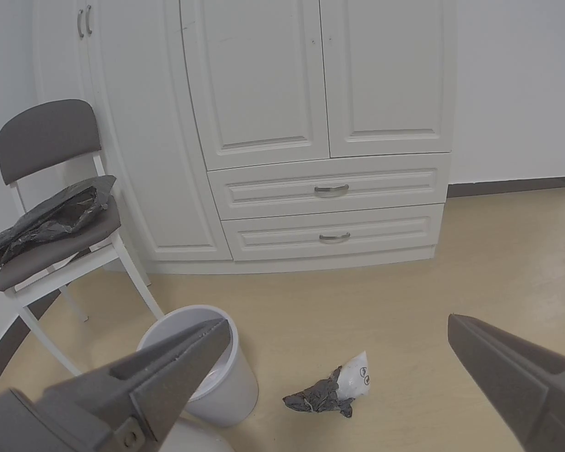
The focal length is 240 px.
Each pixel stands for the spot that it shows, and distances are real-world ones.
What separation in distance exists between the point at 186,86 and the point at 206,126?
5.42 inches

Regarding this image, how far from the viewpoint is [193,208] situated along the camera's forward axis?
84.9 cm

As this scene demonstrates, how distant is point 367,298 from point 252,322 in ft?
1.29

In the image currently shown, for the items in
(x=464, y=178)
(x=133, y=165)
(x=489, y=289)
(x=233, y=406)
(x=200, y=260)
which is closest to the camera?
(x=233, y=406)

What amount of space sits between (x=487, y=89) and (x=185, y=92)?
1437mm

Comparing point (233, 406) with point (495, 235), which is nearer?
point (233, 406)

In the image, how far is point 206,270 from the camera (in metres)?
1.02

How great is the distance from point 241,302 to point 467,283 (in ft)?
2.71

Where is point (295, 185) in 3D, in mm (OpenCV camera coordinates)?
(41, -128, 745)

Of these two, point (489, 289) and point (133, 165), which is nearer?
point (489, 289)

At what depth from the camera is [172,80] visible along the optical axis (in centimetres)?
62.5

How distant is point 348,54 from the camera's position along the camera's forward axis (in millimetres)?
521

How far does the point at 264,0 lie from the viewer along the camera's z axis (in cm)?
47.7

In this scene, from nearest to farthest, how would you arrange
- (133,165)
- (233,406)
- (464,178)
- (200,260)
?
1. (233,406)
2. (133,165)
3. (200,260)
4. (464,178)

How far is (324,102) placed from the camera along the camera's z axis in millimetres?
602

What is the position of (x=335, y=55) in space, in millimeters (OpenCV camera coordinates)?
(126, -455, 529)

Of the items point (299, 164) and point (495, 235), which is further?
point (495, 235)

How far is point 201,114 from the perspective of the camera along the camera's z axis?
671mm

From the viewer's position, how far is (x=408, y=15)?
42.8 cm

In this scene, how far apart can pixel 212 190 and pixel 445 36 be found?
866 millimetres

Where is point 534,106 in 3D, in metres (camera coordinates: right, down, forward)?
(1.466, -0.696, 0.798)

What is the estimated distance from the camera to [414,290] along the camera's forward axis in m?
0.73

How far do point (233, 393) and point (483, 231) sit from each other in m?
1.18
